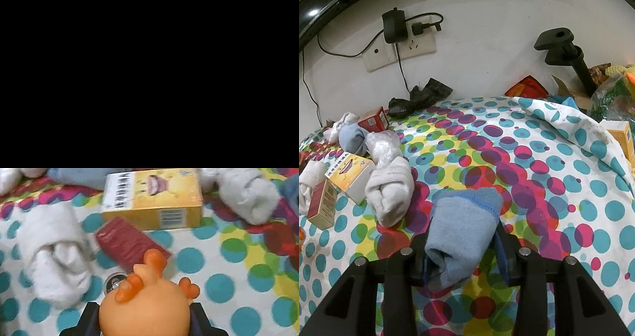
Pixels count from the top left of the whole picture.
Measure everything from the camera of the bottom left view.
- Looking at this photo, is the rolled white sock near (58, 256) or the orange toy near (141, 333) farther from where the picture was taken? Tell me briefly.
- The rolled white sock lies farther out.
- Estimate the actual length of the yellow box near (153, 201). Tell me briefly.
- Estimated 8.6 cm.
